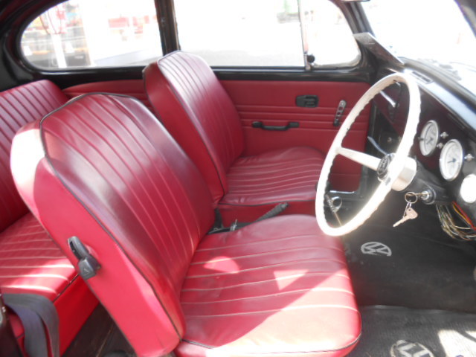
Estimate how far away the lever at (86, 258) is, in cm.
68.2
